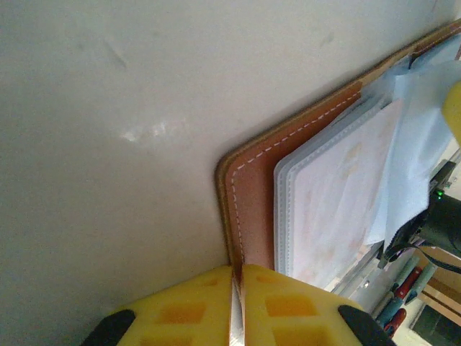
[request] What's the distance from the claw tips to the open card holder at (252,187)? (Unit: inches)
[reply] 1.5 inches
